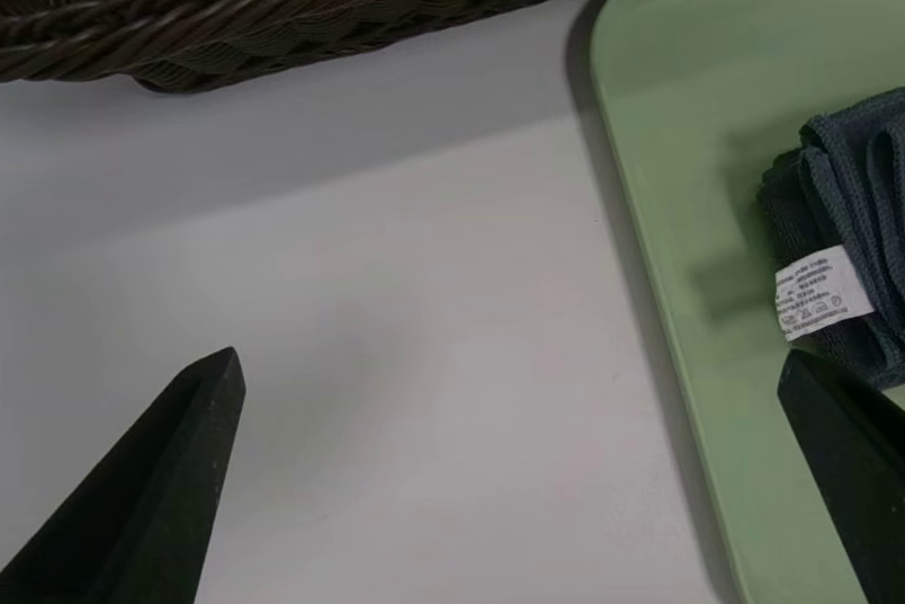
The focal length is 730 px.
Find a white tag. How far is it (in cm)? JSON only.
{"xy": [822, 298], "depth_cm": 24.5}
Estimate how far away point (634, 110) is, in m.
0.286
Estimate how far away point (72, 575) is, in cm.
7.4
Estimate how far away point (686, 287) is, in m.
0.281
